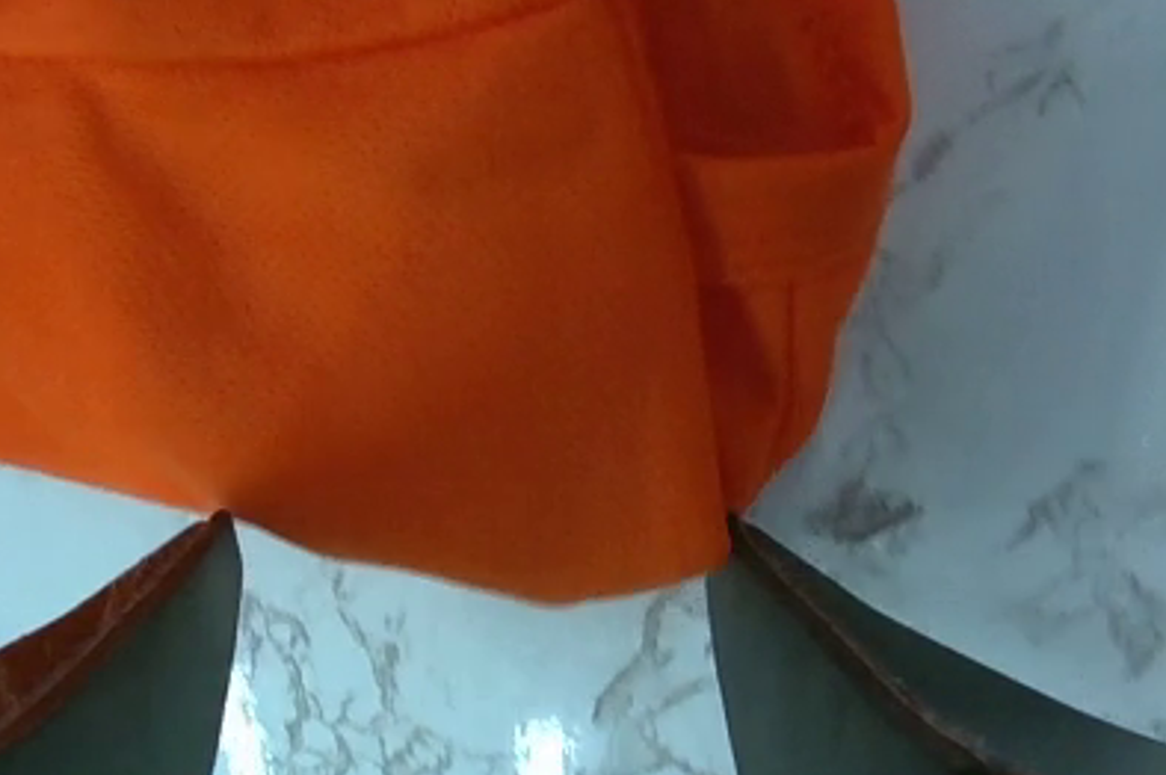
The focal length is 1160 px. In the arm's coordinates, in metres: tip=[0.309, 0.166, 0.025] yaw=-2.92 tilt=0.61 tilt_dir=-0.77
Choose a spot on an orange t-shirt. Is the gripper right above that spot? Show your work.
Orange t-shirt: at (329, 107)
Spot straight below the gripper: (470, 551)
Gap right in the picture ≈ -0.013 m
Gap up in the picture ≈ 0.056 m
Picture right, in the arm's axes = (cos(yaw), sin(yaw)) = (cos(-2.92), sin(-2.92)) = (-0.976, -0.220)
Picture up, in the arm's axes = (-sin(yaw), cos(yaw)) = (0.220, -0.976)
Move = gap right × picture right + gap up × picture up = -0.013 × (-0.976, -0.220) + 0.056 × (0.220, -0.976) = (0.025, -0.052) m
Goal = tip + move = (0.309, 0.166) + (0.025, -0.052) = (0.334, 0.114) m
Distance to move = √(0.025² + (-0.052)²) = 0.058 m
Lined up (within 0.02 m)? 0.058 ≥ 0.02, so no
